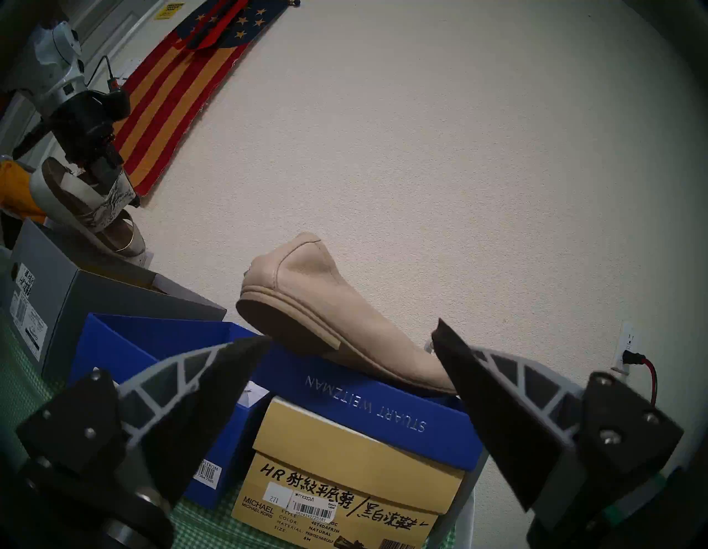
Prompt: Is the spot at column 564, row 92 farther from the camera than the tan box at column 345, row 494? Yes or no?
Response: yes

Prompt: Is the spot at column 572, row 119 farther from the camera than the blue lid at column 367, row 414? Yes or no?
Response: yes

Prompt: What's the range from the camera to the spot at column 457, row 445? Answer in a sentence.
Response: The camera is separated from the spot at column 457, row 445 by 15.2 centimeters.

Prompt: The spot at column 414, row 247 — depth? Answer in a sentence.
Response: In this image, the depth of the spot at column 414, row 247 is roughly 53.2 centimeters.

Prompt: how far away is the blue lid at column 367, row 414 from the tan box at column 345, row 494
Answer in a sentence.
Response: The estimated distance from the blue lid at column 367, row 414 to the tan box at column 345, row 494 is 5.5 centimeters.

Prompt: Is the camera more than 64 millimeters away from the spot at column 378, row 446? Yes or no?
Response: yes

